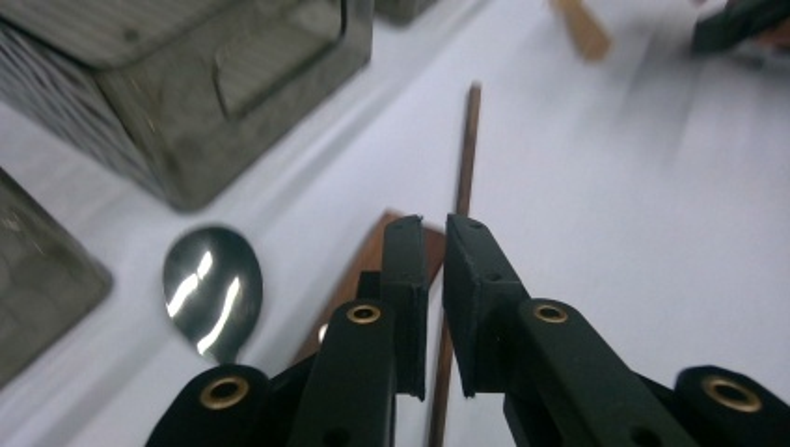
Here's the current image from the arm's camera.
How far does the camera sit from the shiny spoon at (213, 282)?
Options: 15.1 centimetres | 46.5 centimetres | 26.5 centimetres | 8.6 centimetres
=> 15.1 centimetres
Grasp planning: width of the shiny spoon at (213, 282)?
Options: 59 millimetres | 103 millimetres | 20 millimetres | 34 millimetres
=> 34 millimetres
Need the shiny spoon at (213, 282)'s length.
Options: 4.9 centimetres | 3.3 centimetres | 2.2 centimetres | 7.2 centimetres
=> 4.9 centimetres
